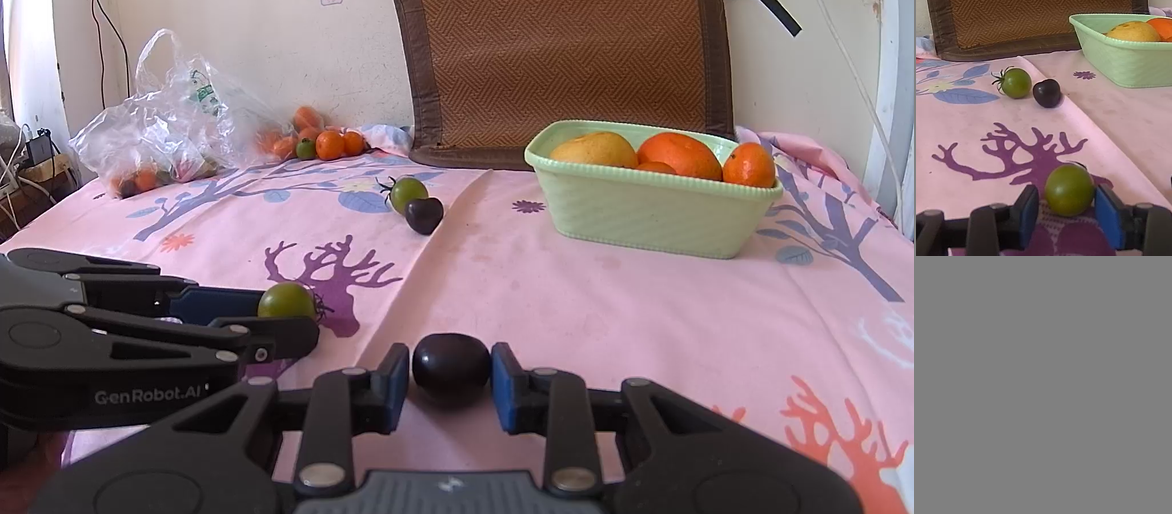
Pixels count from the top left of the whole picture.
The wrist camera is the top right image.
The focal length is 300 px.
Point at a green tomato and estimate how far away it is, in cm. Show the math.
Pixel: (1069, 195)
Edge pixels: (1057, 166), (1081, 213)
Size in pixels = sqrt((1081 - 1057)^2 + (213 - 166)^2) = 53 px
Actual size: about 2.8 cm
Depth = focal length * actual size / size in pixels = 300 * 2.8 / 53 = 15.8 cm
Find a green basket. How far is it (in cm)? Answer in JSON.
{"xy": [1148, 64], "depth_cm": 29.1}
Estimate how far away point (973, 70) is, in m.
0.351
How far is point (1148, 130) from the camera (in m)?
0.240
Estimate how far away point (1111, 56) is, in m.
0.297
